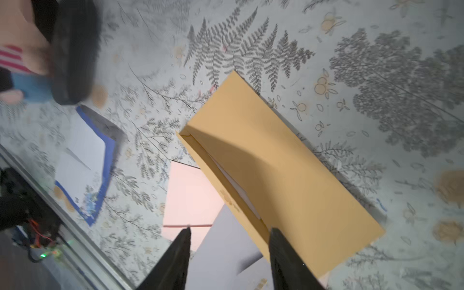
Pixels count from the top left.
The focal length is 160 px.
On which side, left or right, of the fingers is the thin white sheet located at (x=241, y=193)?
right

Depth estimate for the thin white sheet located at (x=241, y=193), please.
approximately 19.2 cm

